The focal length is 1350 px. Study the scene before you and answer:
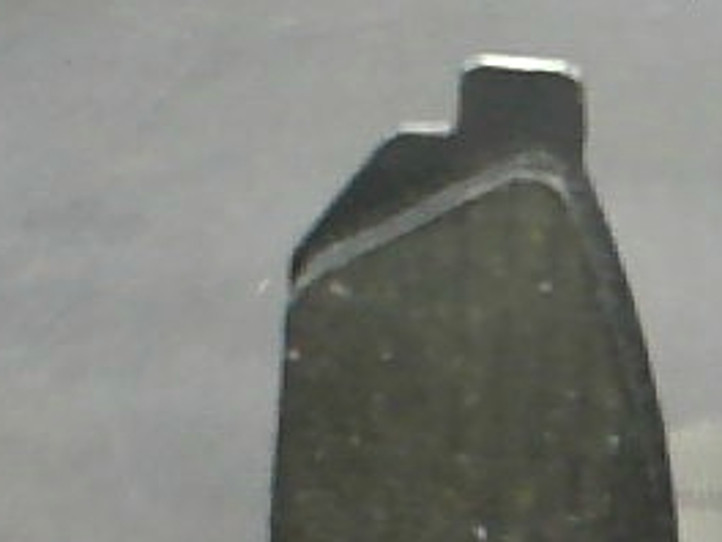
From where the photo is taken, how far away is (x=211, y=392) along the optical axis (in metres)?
0.591

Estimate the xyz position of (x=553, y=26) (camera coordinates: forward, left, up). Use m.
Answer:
(0.903, -0.129, 0.164)

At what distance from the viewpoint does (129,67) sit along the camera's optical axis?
90.4 centimetres

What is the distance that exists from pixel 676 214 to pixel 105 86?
39.0 cm

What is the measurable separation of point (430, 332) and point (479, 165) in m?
0.016

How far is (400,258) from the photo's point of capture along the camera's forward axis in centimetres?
11.5

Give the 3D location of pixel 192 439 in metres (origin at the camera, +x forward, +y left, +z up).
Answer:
(0.565, 0.070, -0.070)

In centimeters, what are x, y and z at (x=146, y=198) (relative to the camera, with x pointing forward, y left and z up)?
(74.6, 11.5, 3.9)

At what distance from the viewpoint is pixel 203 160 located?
780 millimetres

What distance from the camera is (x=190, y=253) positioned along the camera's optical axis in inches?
27.33

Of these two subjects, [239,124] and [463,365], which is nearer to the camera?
[463,365]

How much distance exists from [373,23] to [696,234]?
0.345 metres

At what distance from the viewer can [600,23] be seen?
2.942ft

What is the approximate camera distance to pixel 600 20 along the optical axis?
90.1cm

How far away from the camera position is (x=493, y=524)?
0.369 ft

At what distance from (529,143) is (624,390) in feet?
0.082

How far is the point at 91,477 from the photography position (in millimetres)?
552

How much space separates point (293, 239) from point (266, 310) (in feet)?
0.177
